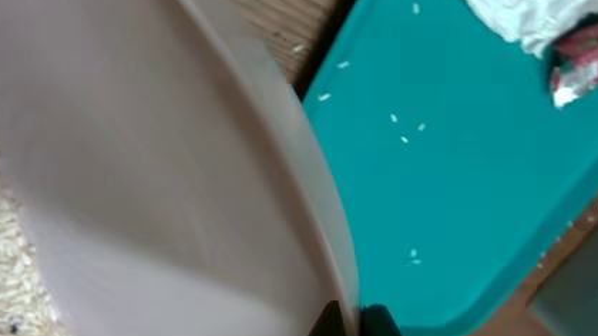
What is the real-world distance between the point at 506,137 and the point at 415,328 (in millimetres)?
221

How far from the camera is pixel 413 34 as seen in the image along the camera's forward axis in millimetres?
253

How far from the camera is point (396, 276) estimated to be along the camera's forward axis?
390mm

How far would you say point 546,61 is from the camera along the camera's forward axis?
291mm

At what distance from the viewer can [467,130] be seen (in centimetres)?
31.0

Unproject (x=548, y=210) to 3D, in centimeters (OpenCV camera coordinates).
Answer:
(23.0, 3.9, 40.2)

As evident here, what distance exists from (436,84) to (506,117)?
0.241 ft

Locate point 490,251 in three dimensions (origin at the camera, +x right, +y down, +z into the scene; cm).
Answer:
(17.8, 7.8, 41.2)

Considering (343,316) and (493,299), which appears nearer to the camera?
(343,316)

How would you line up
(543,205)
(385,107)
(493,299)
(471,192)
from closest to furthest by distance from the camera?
1. (385,107)
2. (471,192)
3. (543,205)
4. (493,299)

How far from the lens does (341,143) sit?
285 millimetres

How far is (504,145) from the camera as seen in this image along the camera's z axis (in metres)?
0.33

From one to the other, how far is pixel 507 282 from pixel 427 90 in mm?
258

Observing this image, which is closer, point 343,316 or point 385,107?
point 343,316

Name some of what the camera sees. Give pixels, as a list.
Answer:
- plate (141, 144)

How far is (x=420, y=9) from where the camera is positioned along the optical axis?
0.24 meters

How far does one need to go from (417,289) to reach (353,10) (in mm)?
276

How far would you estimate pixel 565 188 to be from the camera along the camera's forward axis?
1.282ft
